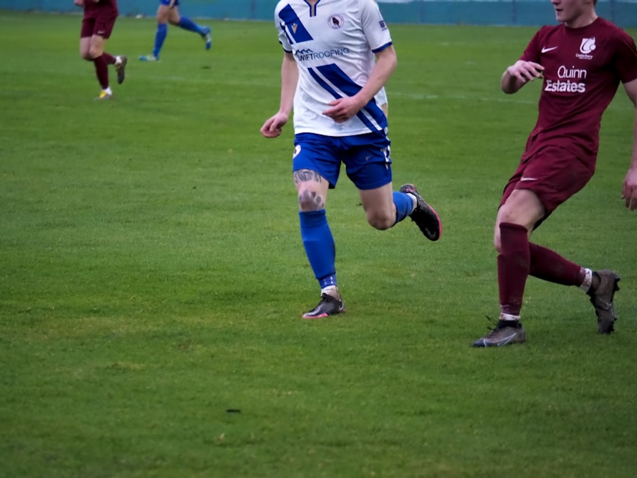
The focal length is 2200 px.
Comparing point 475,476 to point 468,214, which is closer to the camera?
point 475,476

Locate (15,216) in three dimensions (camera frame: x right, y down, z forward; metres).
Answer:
(-2.49, -0.19, 18.01)

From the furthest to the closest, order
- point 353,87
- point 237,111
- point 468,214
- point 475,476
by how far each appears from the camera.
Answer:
point 237,111
point 468,214
point 353,87
point 475,476

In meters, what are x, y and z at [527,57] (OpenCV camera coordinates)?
(1.09, -0.95, 11.47)

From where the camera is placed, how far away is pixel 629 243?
653 inches

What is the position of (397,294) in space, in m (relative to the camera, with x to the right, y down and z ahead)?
(0.48, 0.34, 13.49)

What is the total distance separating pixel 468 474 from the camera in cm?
781

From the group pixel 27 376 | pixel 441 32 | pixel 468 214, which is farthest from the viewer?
pixel 441 32

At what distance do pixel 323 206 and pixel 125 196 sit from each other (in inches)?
296

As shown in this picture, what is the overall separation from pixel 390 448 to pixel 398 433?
317 mm

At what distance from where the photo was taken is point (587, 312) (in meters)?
12.7

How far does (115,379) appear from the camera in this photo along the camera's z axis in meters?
9.82

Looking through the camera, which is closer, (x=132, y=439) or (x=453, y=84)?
(x=132, y=439)

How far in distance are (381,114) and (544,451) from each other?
15.6 feet

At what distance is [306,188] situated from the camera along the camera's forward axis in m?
12.3

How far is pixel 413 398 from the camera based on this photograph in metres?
9.46

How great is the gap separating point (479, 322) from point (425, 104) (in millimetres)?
20998

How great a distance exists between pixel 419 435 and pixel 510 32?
59933 mm

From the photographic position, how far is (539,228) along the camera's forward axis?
1766 centimetres

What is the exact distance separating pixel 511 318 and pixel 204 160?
12.9 m

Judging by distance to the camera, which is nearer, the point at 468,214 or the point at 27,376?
the point at 27,376

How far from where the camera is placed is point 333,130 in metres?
12.5

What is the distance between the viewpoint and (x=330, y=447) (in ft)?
27.2
